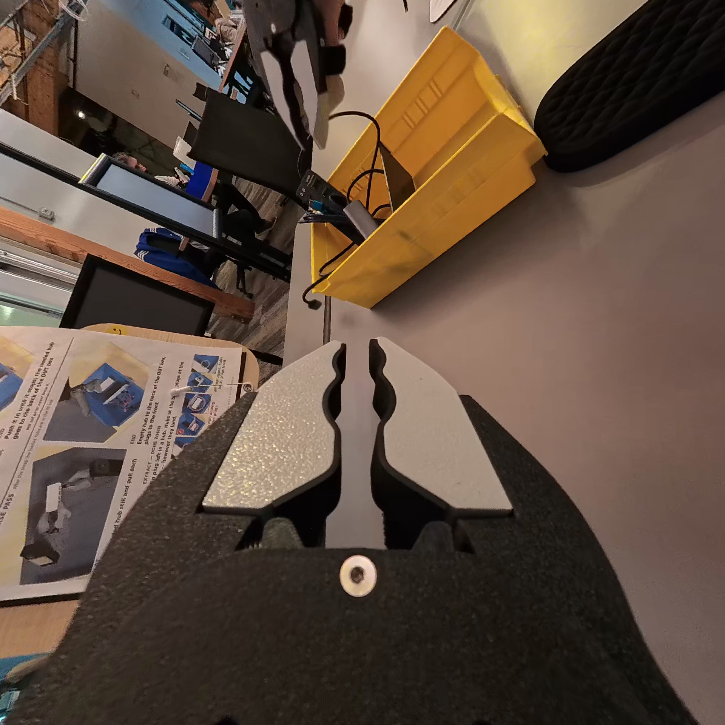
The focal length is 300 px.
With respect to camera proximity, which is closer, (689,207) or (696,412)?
(696,412)

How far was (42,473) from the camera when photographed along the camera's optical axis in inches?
12.65

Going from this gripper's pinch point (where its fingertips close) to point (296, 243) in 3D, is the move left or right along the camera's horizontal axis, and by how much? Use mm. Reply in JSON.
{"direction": "left", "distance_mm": 175}

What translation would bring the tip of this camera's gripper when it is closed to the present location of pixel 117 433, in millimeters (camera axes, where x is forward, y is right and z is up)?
(214, -287, -92)

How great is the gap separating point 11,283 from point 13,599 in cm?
428.9

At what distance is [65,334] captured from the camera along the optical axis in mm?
380

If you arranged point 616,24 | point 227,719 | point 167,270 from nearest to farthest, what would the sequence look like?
point 227,719 < point 616,24 < point 167,270

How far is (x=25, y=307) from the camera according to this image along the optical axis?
3115 millimetres

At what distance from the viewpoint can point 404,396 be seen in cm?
9.4

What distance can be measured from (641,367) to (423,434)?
0.237 metres

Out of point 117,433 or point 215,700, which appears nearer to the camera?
point 215,700

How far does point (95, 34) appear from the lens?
4.973 metres

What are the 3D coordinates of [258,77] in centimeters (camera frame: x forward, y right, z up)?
(362.2, -123.4, 338.8)

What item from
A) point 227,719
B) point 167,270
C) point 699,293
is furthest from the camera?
point 167,270

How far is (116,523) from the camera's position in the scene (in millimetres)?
327

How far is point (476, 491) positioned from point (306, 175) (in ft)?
1.652

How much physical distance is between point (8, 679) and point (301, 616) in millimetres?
6699

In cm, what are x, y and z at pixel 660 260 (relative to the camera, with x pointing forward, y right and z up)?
(23.2, 22.7, 7.8)

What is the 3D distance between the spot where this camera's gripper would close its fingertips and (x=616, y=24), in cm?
45.0

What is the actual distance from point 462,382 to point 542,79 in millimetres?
370

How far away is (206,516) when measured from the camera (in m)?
0.062

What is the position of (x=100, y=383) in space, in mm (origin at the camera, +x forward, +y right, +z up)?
(371, -320, -25)

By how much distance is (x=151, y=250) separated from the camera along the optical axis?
2949 mm

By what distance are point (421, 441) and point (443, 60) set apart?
1.633 ft

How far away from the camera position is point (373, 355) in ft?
0.393

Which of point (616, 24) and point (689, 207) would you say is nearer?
point (689, 207)

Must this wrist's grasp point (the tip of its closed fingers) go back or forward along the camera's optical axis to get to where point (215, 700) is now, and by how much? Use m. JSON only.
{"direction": "back", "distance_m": 0.106}
